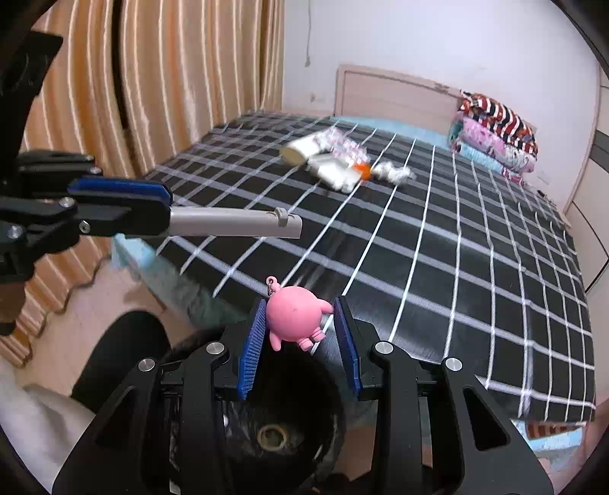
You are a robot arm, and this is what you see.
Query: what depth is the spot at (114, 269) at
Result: 106.8cm
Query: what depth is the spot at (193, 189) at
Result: 30.1cm
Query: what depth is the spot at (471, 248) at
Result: 22.0cm
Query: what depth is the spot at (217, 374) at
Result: 6.7cm
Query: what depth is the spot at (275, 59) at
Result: 155.0cm
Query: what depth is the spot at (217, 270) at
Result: 20.3cm
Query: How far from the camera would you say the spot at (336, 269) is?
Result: 20.3cm
